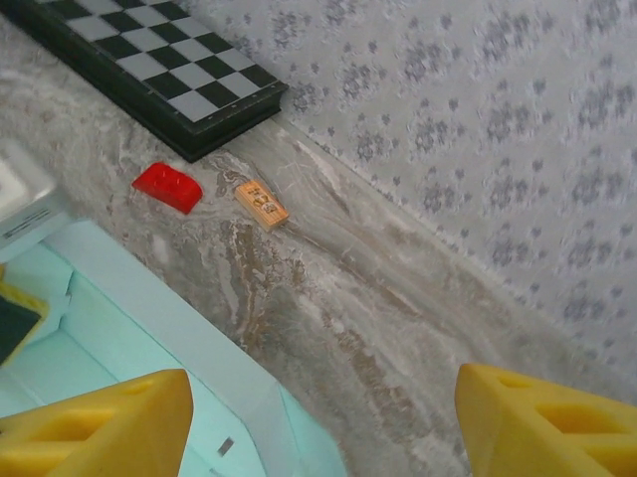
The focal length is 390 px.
Question: Measured directly from the gripper's fingertips, is the patterned wallpaper at most 30 centimeters away?
(1) Yes (2) No
Answer: 2

Question: To bring the wooden block at (253, 196) into line with the stationary gripper, toward which side of the picture should it be moved?
(1) right (2) left
Answer: 1

Question: Across the image, toward the patterned wallpaper, which way does the small red block at (166, 184) need to go? Left or right?
(1) right (2) left
Answer: 1

Question: Down or up: in the picture, where is the wooden block at (253, 196) compared with the patterned wallpaper?
(1) up (2) down
Answer: 2

